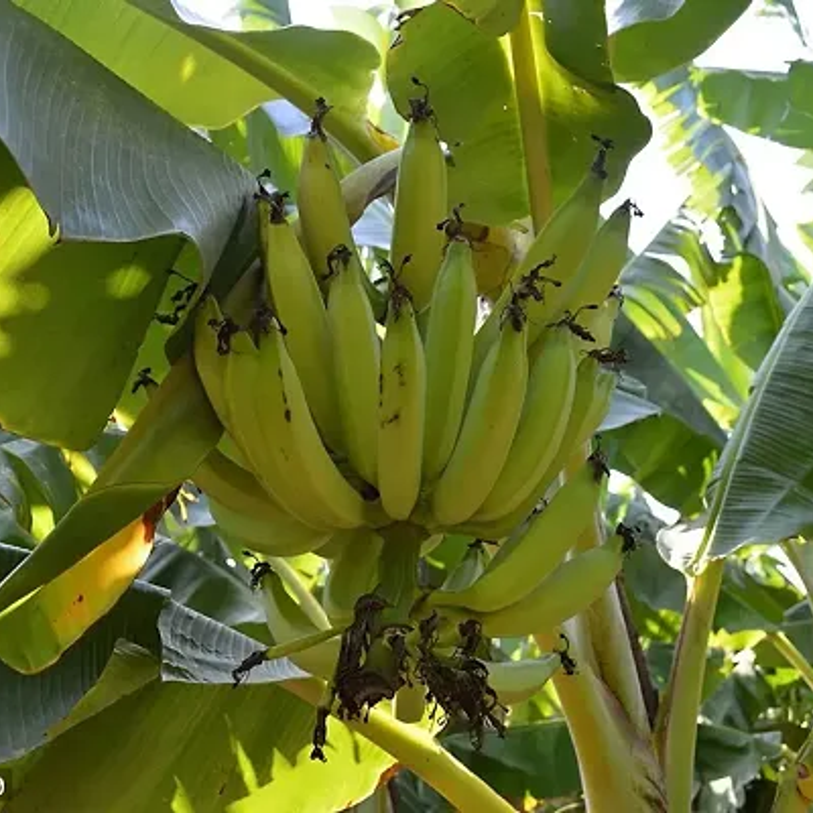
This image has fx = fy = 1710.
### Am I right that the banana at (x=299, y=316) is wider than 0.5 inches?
yes

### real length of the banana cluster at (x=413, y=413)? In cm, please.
44.0 centimetres

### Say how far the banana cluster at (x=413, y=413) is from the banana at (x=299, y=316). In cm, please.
12.3 centimetres

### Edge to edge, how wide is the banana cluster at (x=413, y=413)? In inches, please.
10.8 inches

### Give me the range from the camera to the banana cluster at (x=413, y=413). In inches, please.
45.5 inches

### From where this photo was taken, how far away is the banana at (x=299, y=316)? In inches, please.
47.9 inches

